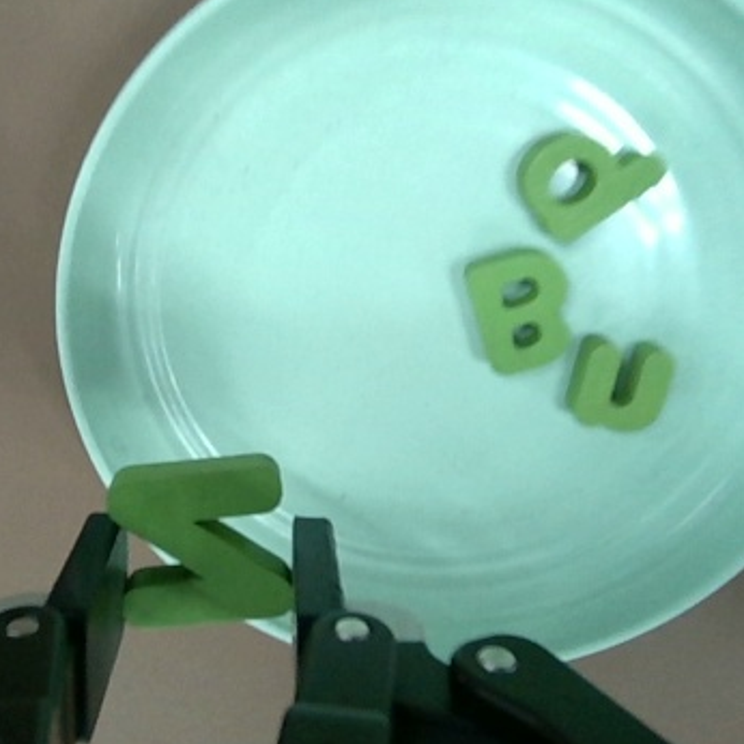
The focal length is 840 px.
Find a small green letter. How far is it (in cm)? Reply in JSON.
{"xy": [609, 179], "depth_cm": 20.5}
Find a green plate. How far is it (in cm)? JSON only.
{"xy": [299, 173], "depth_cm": 21.6}
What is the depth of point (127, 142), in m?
0.202
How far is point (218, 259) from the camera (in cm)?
22.3
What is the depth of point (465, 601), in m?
0.240
